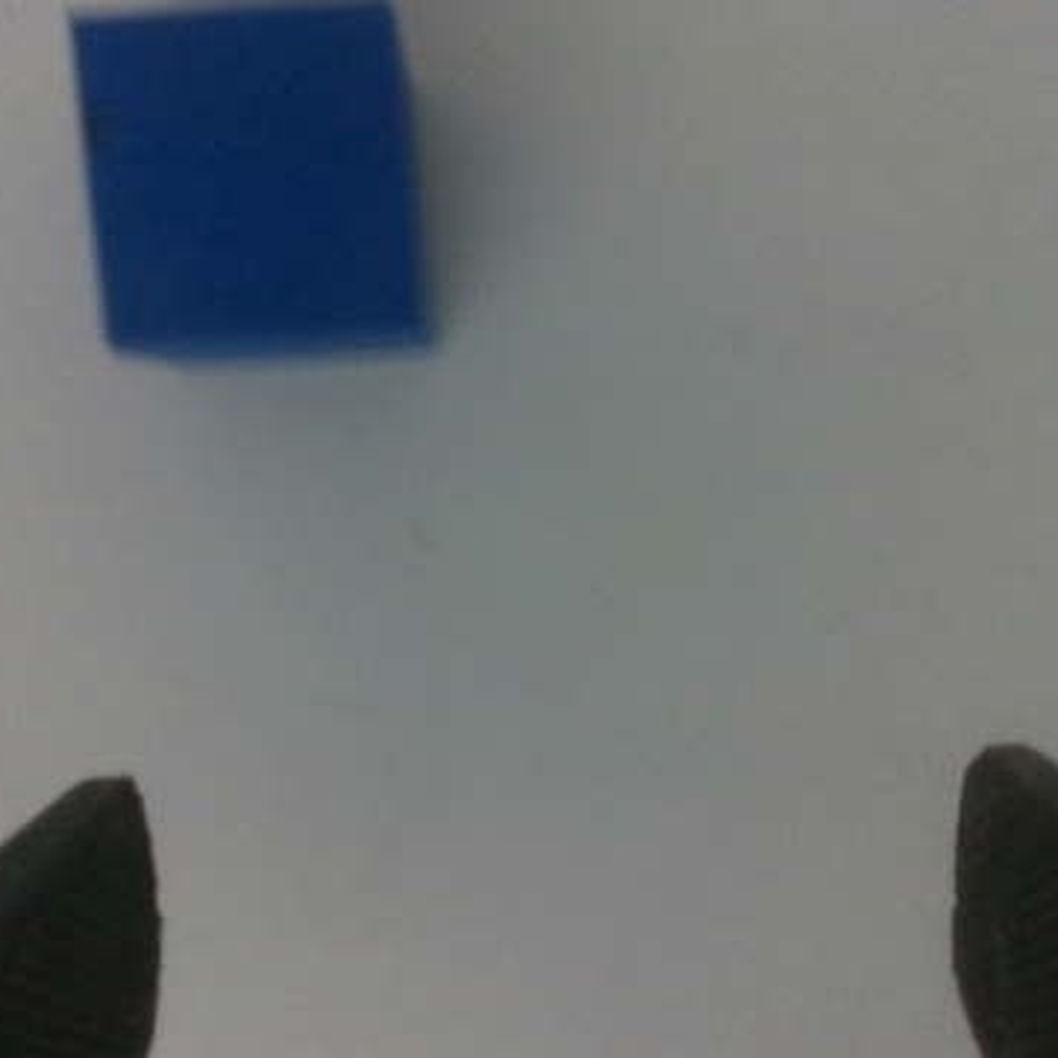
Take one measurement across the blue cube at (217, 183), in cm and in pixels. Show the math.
True size ≈ 5.0 cm
Edges: (89, 193), (414, 168)
Size in the image = √((414 − 89)² + (193 − 168)²) = 326 px
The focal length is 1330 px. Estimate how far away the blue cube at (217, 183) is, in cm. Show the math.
Depth = focal length × true size / size in the image = 1330 × 5.0 / 326 = 20.4 cm
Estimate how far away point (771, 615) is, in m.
0.260
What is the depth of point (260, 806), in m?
0.258
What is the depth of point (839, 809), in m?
0.262
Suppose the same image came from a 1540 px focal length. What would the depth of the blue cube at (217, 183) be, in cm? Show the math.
Depth = focal length × true size / size in the image = 1540 × 5.0 / 326 = 23.6 cm
